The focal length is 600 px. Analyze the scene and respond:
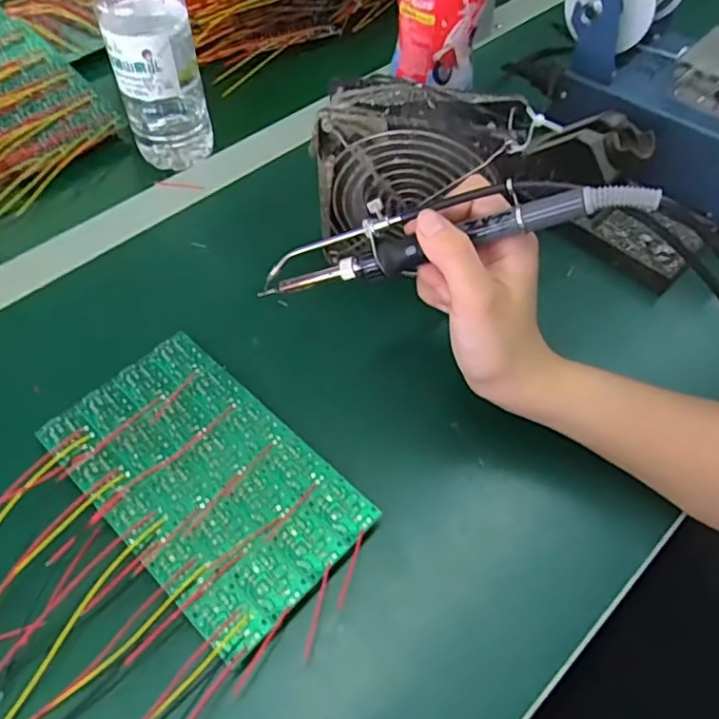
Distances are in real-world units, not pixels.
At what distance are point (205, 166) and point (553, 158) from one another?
0.279m

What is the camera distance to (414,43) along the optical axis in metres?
0.418

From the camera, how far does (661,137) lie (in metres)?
0.421

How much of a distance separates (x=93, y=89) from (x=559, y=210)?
0.456 m

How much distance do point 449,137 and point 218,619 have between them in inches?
11.03

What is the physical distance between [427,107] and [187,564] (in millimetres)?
281

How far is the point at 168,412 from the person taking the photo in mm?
351

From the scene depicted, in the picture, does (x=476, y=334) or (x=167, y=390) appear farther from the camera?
(x=167, y=390)

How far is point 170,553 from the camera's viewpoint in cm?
30.5

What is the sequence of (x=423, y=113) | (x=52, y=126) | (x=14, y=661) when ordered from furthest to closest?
(x=52, y=126), (x=423, y=113), (x=14, y=661)

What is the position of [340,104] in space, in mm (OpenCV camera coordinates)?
(-11, -150, 353)

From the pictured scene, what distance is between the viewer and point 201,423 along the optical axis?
34.7 cm

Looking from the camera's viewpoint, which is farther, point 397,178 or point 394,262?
point 397,178

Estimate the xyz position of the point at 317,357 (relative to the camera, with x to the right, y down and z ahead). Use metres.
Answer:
(-0.028, -0.002, 0.396)

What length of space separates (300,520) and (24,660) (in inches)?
5.63

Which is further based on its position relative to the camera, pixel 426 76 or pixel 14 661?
pixel 426 76

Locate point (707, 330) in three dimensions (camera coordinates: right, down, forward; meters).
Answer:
(0.238, -0.020, 0.411)

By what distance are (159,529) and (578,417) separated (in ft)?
0.743

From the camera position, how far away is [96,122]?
52.5 centimetres

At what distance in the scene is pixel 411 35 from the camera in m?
0.415

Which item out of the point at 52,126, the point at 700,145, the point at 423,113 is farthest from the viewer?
the point at 52,126

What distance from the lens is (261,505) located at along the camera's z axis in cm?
31.9

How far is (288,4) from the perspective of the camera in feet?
1.968
